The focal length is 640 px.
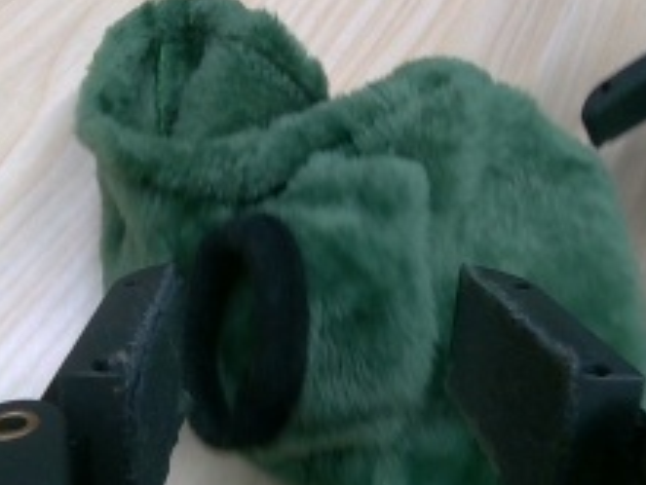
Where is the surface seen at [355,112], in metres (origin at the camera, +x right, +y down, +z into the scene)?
(0.007, -0.032, 0.159)

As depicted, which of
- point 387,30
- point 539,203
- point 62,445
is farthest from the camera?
point 387,30

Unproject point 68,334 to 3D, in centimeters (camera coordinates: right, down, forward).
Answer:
(-7.5, 2.7, 17.9)

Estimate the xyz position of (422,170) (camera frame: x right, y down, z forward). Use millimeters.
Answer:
(23, -16, 151)

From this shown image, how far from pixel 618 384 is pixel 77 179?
7.11 inches

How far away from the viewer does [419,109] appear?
0.159 meters

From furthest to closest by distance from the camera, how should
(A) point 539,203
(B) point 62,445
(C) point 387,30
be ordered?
(C) point 387,30, (A) point 539,203, (B) point 62,445

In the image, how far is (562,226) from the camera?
16.3cm

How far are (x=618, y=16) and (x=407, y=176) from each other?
21.8cm

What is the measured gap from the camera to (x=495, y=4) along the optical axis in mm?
298

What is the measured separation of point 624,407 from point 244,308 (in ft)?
0.281

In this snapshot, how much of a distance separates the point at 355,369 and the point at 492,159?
0.065 meters

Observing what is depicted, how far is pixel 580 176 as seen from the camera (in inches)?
6.60

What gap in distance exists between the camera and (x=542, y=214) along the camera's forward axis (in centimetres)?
16.4

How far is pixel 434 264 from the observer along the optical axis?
0.151m

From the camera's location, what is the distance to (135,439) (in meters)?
0.071

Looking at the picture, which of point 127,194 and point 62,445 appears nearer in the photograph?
point 62,445

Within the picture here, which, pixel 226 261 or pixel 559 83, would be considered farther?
pixel 559 83

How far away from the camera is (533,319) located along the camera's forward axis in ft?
0.277

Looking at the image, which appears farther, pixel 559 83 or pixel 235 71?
pixel 559 83

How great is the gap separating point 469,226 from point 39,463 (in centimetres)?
12.2

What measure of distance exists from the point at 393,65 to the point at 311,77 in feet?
0.282

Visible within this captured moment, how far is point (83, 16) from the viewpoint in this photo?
0.246m
